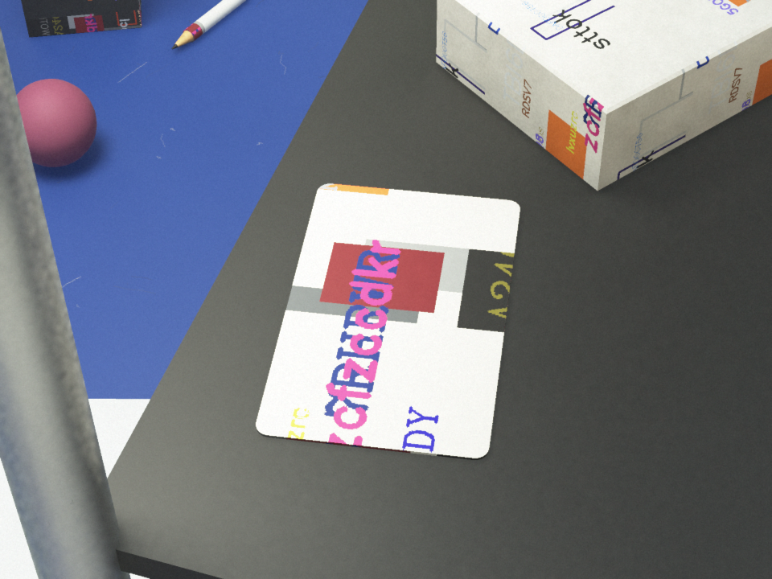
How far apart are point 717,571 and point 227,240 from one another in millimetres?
382

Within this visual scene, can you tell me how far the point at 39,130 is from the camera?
0.681 metres

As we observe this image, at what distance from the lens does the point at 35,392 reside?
11.26 inches

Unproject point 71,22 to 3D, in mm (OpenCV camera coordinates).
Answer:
(-158, -134, 773)

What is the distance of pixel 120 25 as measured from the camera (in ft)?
2.553

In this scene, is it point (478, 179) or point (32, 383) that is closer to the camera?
point (32, 383)

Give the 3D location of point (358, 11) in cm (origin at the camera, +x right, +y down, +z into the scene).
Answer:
(-1.4, -14.2, 78.9)

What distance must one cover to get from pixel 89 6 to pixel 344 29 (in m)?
0.127

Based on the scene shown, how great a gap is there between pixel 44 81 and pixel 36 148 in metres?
0.031

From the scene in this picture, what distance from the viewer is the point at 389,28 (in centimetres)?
46.1

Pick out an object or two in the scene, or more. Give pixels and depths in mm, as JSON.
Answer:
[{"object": "card", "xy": [395, 323], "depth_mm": 377}]

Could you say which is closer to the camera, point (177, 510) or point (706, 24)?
point (177, 510)

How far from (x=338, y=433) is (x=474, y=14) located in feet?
0.430

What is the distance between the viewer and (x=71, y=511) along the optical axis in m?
0.314

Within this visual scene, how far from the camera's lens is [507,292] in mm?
384

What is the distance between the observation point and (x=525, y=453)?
0.350 meters

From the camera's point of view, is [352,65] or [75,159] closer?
[352,65]

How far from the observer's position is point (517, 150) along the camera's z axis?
422 millimetres
